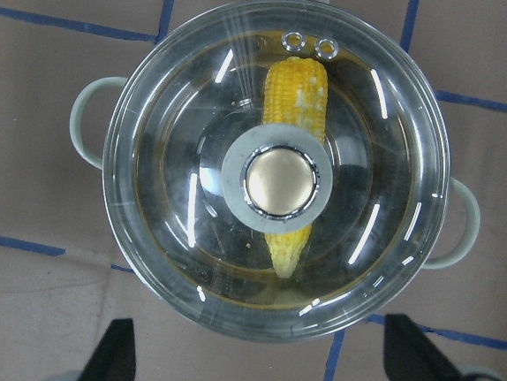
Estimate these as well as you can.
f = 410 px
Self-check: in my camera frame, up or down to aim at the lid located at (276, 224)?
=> up
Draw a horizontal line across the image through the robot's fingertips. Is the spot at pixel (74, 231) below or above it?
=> above
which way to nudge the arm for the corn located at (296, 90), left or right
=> right
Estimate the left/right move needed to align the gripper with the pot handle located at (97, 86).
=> left 4.2 inches
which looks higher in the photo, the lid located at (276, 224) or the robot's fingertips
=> the lid located at (276, 224)
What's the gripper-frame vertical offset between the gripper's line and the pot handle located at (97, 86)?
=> up 4.2 inches
